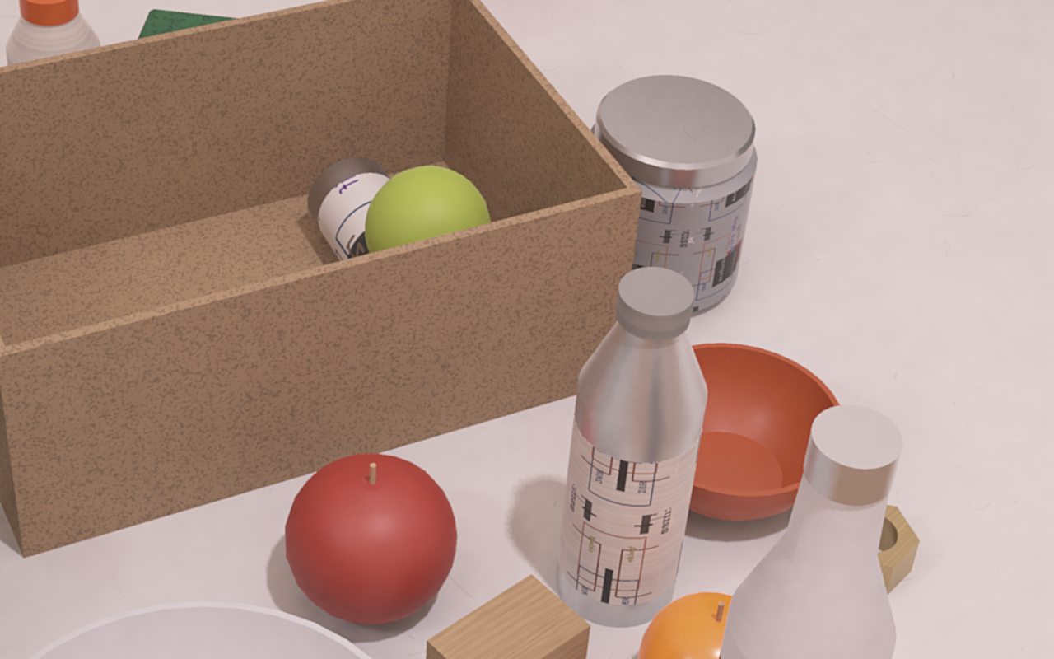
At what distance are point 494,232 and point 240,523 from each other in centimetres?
17.6

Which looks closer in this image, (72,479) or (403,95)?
(72,479)

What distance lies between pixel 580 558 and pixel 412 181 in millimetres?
201

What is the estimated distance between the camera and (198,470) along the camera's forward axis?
934mm

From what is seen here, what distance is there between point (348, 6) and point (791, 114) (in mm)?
296

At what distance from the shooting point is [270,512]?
3.114ft

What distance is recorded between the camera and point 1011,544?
96.5 centimetres

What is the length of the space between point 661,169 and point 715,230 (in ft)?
0.160

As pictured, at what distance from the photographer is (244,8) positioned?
1262 mm

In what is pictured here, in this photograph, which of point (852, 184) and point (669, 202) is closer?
point (669, 202)

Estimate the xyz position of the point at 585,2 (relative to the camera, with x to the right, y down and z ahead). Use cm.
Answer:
(3.7, -20.4, 129.4)

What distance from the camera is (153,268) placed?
3.506 ft

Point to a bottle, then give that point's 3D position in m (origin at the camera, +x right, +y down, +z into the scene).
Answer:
(632,456), at (0.043, 0.052, 0.842)

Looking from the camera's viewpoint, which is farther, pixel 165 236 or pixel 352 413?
pixel 165 236

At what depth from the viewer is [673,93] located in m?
1.051

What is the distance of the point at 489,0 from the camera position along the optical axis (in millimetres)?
1288

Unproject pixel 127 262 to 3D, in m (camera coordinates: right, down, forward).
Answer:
(-0.207, -0.035, 1.071)

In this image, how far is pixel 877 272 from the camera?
1.111 meters
